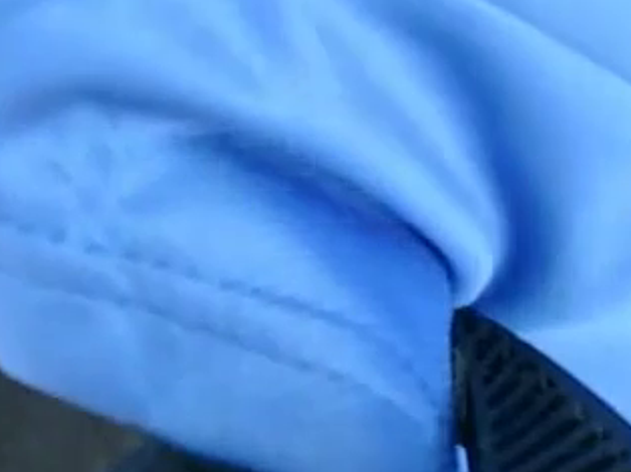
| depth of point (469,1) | 0.109 metres |
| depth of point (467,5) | 0.109 metres |
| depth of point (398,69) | 0.112 metres |
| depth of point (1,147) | 0.116 metres |
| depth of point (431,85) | 0.112 metres |
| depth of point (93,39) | 0.109 metres |
